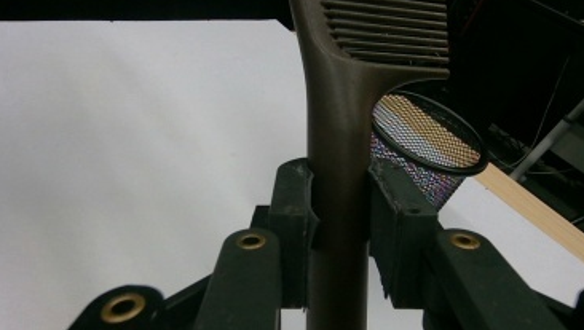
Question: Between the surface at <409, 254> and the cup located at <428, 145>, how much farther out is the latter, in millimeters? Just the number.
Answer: 195

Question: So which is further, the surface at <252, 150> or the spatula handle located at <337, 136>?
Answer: surface at <252, 150>

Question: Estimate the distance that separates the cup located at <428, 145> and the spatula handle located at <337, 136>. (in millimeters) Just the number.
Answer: 205

